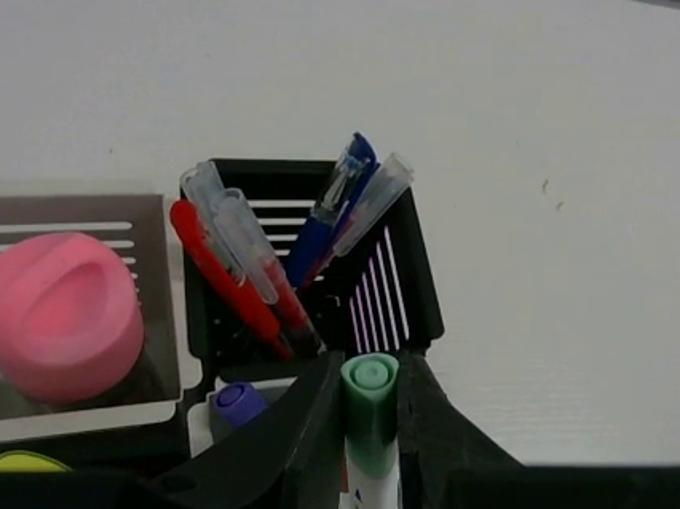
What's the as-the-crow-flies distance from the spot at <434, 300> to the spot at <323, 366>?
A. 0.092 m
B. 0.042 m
A.

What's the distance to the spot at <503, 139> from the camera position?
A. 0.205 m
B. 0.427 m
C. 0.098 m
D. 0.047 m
B.

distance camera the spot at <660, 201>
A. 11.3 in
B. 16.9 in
B.

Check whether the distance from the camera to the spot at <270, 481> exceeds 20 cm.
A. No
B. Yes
A.

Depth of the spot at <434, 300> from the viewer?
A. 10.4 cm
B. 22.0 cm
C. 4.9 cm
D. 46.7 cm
B.

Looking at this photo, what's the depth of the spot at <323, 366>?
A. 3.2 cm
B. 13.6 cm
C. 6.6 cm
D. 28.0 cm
B.

